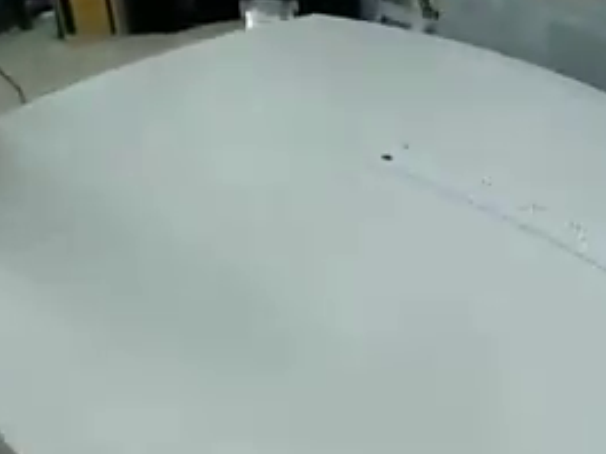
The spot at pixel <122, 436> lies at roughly 19.0 cm from the camera.
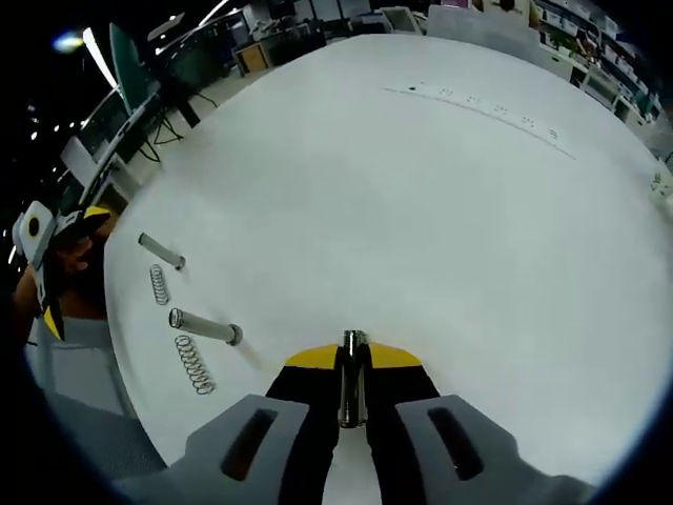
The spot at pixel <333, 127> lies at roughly 23.5 cm from the camera.
